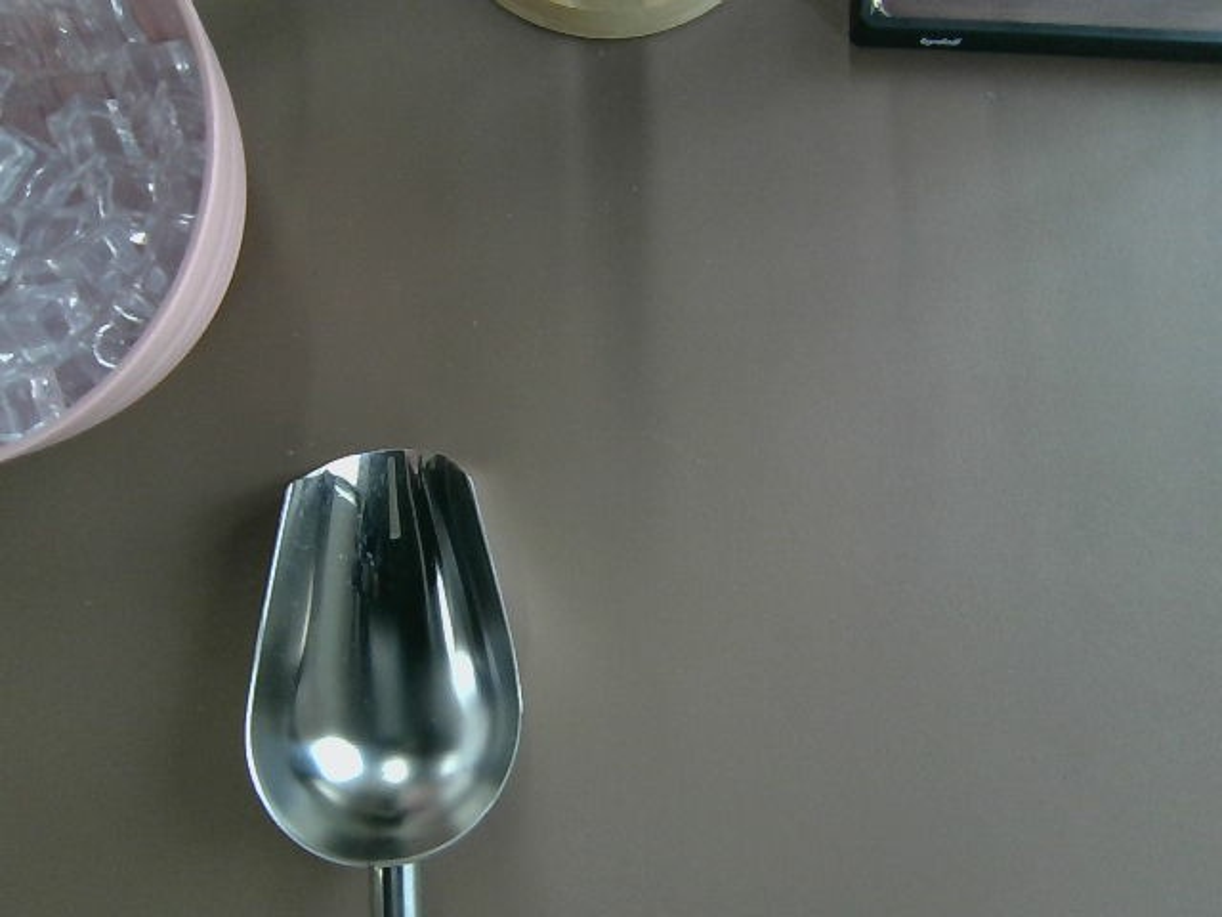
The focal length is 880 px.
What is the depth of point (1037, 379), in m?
0.350
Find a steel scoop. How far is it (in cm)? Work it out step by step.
Location: (384, 711)
Opposite edges: (361, 863), (423, 455)
Size in the image = sqrt((423 - 361)^2 + (863 - 455)^2) = 413 px
Real size ≈ 14.5 cm
Depth = focal length * real size / size in the image = 880 * 14.5 / 413 = 30.9 cm
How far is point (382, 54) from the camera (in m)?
0.350
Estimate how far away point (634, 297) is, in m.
0.349
